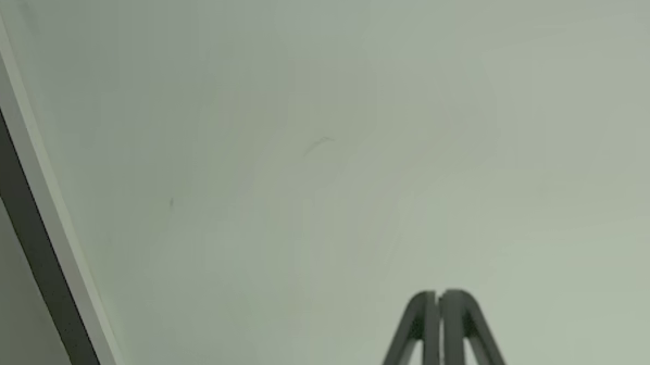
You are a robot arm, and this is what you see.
estimated 3D distance, the spot at pixel (134, 72) to the spot at pixel (430, 26) ... 30.5 cm
estimated 3D distance, the spot at pixel (471, 130) to the spot at pixel (475, 97) ... 3.5 cm
estimated 3D distance, the spot at pixel (354, 273) to the spot at pixel (165, 174) ... 24.0 cm
estimated depth of the spot at pixel (134, 72) ... 60.5 cm
